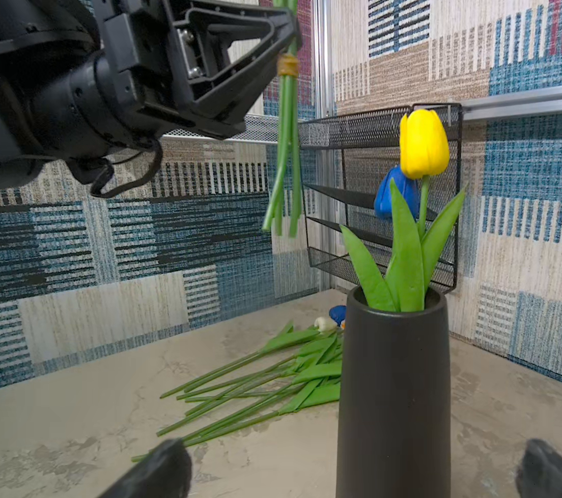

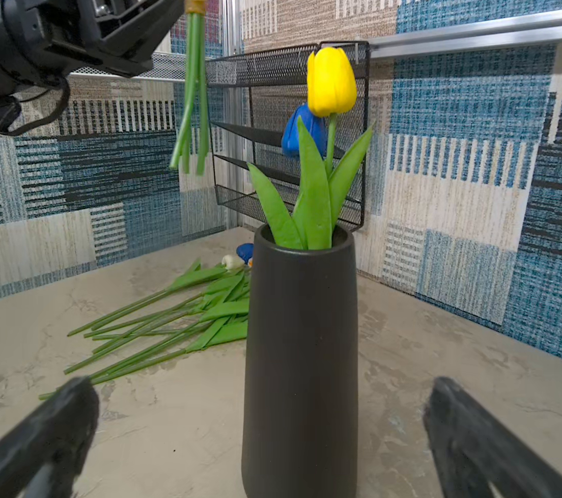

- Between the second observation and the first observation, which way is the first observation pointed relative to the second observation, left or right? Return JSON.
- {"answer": "left"}
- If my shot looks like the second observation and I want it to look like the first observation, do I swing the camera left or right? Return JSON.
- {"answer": "left"}
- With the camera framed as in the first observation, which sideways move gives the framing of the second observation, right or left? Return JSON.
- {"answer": "right"}
